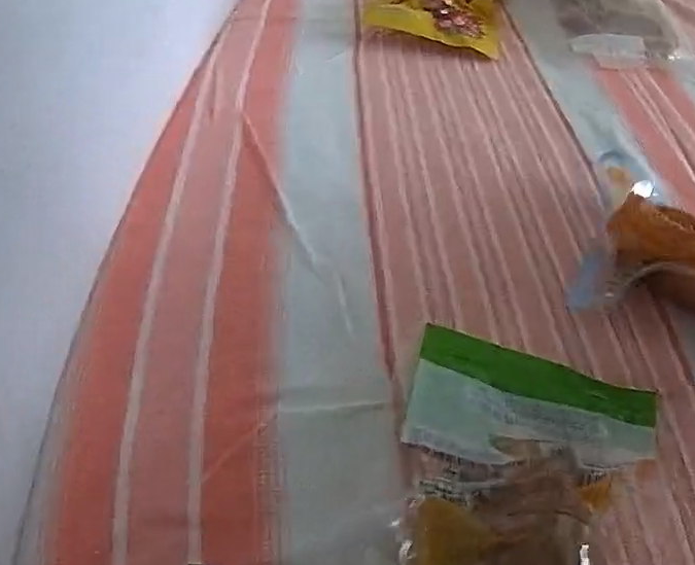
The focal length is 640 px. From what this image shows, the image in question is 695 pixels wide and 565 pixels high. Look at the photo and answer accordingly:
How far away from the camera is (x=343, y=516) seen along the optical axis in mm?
127

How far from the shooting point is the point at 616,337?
6.38 inches

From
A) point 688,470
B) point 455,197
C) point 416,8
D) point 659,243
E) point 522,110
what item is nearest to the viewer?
point 688,470

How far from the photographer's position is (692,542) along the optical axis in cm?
12.0

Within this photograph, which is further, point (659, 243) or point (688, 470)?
point (659, 243)

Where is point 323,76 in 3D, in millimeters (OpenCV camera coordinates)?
(-12, -86, 256)

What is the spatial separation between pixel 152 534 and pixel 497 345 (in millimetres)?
96

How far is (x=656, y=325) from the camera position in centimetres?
16.6

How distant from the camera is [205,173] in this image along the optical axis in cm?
20.8

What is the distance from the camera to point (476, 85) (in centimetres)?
25.6

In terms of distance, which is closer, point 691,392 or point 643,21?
point 691,392

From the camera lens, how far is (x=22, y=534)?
0.399 ft

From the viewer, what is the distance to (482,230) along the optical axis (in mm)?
191

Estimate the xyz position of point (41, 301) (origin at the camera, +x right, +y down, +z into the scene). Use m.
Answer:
(-0.074, 0.001, 0.141)

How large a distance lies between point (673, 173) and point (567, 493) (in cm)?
16.5

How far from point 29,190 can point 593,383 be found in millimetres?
144

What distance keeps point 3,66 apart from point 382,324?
0.111 metres

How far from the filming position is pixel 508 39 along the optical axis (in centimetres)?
29.6

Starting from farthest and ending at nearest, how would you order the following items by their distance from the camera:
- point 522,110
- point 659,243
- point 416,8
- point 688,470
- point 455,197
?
point 416,8, point 522,110, point 455,197, point 659,243, point 688,470

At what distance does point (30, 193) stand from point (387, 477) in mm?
103

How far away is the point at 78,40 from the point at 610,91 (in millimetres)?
224

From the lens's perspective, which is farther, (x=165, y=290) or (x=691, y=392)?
(x=165, y=290)

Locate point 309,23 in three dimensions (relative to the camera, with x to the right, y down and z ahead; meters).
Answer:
(-0.023, -0.129, 0.298)
